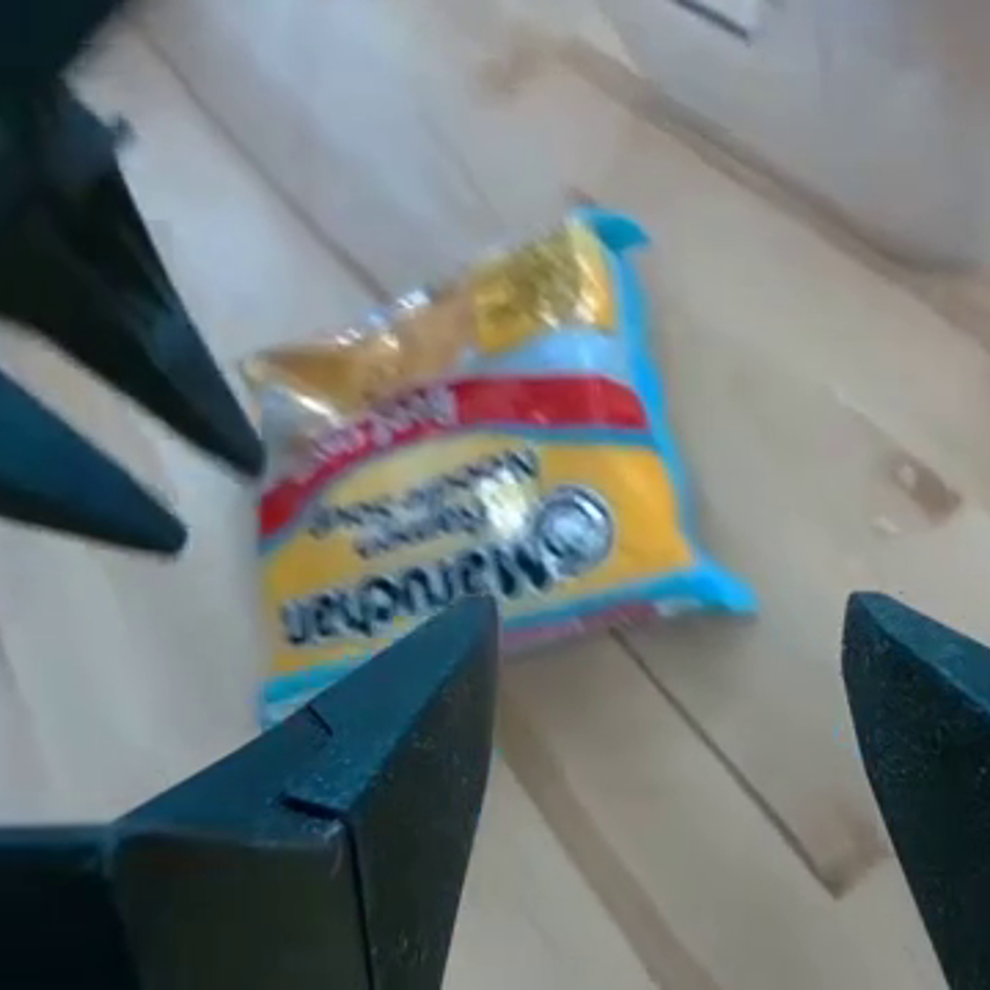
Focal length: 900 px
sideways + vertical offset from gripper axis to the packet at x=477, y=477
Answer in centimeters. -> Move the gripper 4.4 cm left and 2.0 cm down.
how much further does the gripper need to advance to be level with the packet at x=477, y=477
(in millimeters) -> 119 mm ahead.
